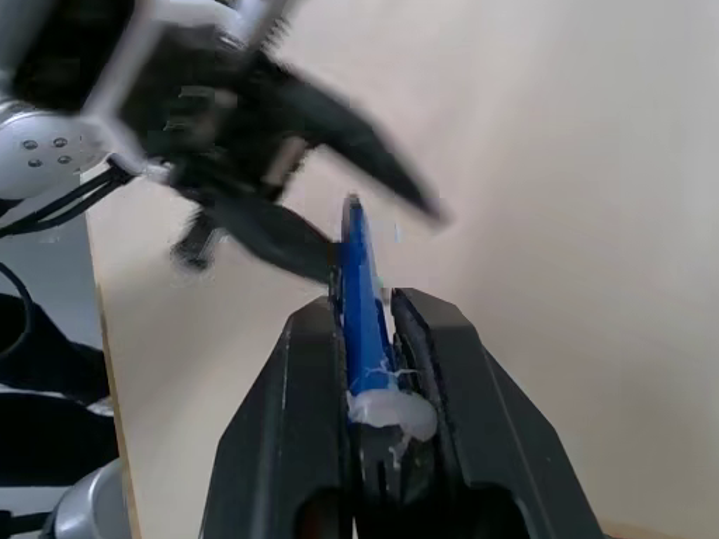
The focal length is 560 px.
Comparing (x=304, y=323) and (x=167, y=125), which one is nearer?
(x=304, y=323)

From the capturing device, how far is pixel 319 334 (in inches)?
2.93

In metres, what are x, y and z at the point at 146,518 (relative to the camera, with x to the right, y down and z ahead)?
(-0.093, 0.109, 0.240)

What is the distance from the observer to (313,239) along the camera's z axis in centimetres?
15.3

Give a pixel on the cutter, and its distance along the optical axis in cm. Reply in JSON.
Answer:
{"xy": [357, 296], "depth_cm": 8.6}

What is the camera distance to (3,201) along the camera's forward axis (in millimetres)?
255

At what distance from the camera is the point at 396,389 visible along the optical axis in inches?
2.70

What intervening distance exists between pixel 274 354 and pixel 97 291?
0.27 metres

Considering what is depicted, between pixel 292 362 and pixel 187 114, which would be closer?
pixel 292 362

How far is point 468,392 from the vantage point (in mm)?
67

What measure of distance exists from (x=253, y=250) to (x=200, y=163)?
3.7 centimetres

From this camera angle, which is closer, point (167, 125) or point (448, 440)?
point (448, 440)

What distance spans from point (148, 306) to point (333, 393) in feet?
0.79

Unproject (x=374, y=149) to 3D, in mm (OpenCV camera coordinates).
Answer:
(4, -35, 162)

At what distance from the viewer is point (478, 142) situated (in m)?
0.23

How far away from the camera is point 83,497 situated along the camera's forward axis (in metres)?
0.37

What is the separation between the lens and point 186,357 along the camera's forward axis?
26.1 cm

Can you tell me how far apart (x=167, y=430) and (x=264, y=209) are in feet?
0.47
